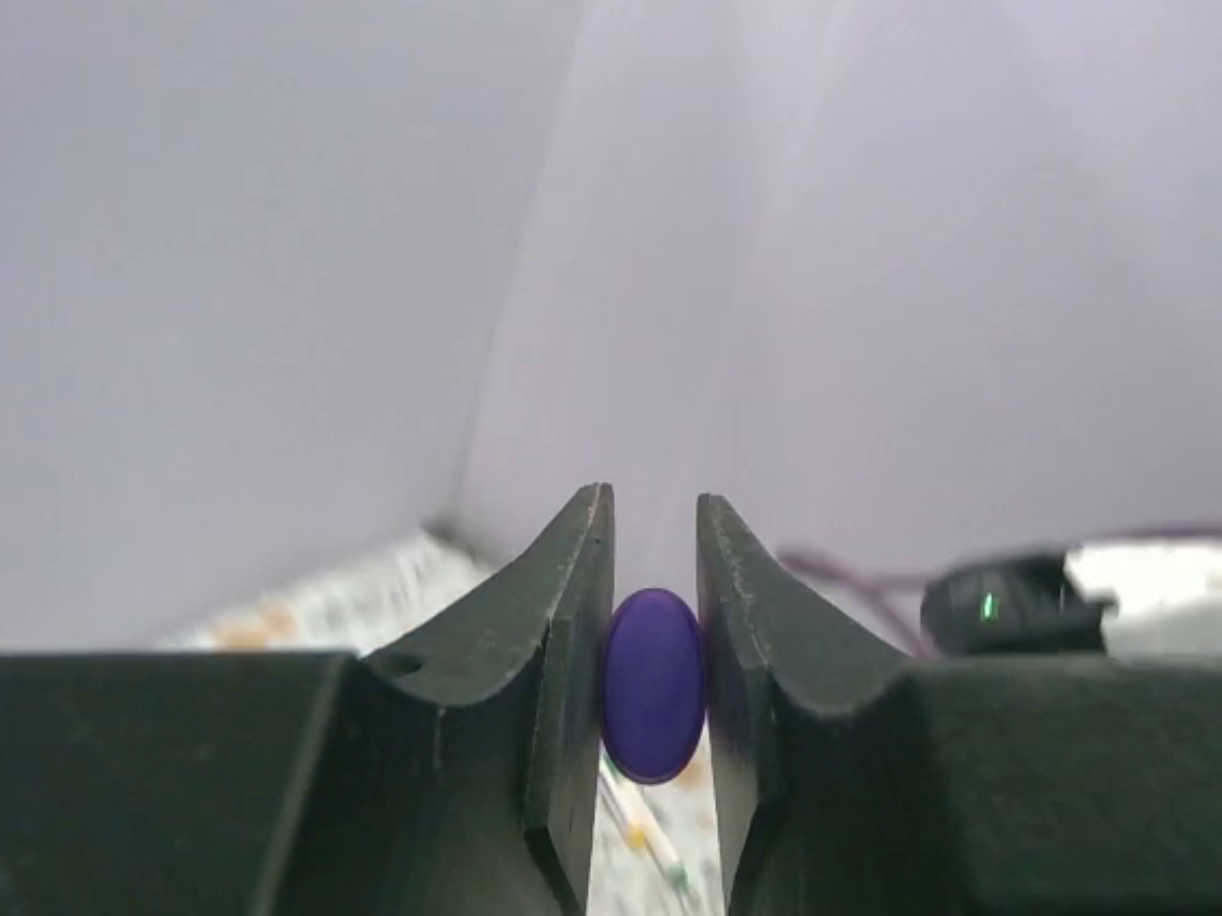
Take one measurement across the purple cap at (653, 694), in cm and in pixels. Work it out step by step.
True size ~ 2.5 cm
Opposite edges: (653, 589), (653, 783)
Size in the image = 783 - 589 = 194 px
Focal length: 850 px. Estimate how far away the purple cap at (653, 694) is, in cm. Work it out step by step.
Depth = focal length * true size / size in the image = 850 * 2.5 / 194 = 11.0 cm
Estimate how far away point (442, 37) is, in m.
0.647
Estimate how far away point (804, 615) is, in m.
0.089
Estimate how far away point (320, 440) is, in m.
0.706
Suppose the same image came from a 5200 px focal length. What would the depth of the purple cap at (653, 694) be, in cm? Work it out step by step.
Depth = focal length * true size / size in the image = 5200 * 2.5 / 194 = 67.0 cm
